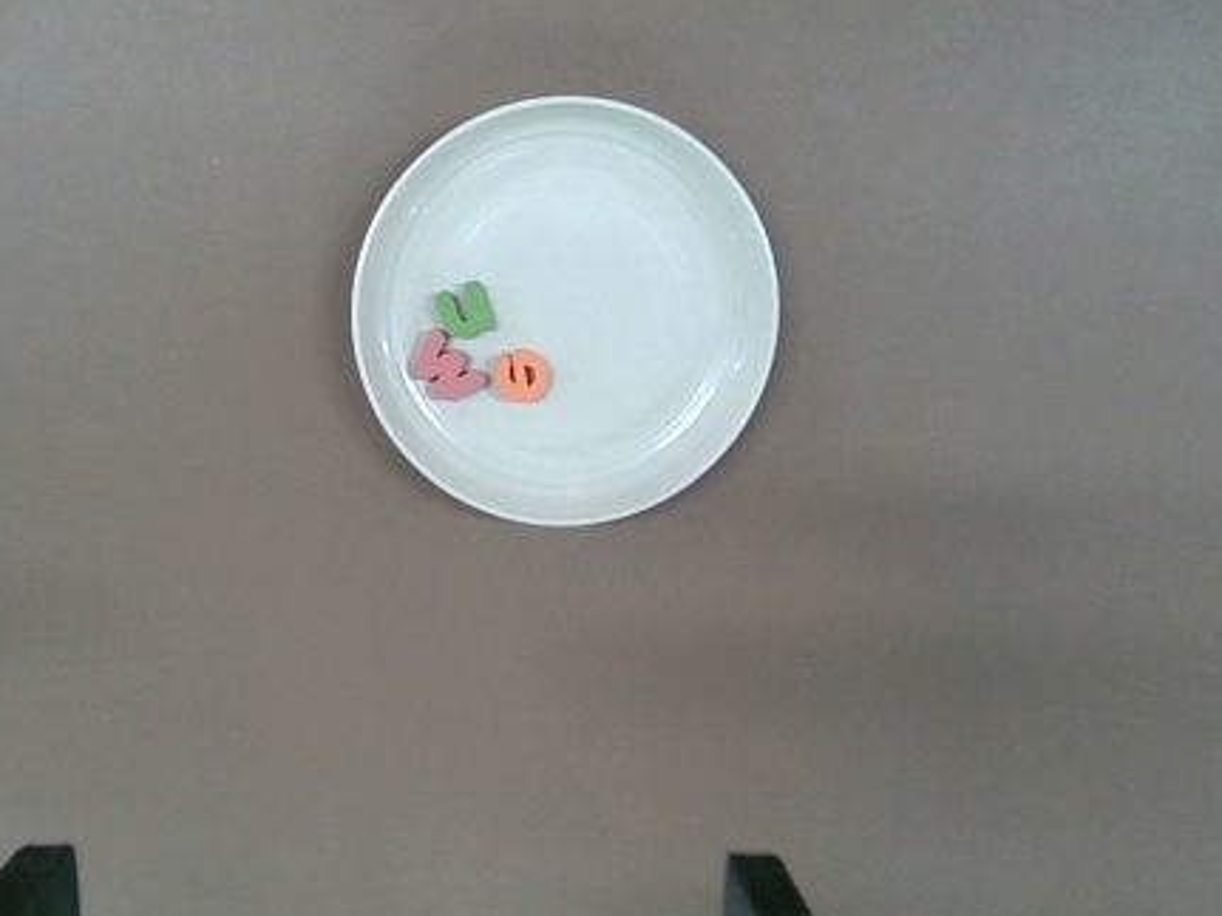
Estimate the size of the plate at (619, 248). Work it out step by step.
Physical size ~ 19.9 cm
Opposite edges: (565, 97), (565, 526)
Size in pixels = 526 - 97 = 429 px
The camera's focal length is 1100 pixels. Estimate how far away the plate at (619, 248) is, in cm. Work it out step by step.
Depth = focal length * physical size / size in pixels = 1100 * 19.9 / 429 = 51.0 cm
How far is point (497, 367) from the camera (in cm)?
53.0
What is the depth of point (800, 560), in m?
0.56
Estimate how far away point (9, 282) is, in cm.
53.3
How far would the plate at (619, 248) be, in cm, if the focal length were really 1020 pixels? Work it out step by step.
Depth = focal length * physical size / size in pixels = 1020 * 19.9 / 429 = 47.3 cm
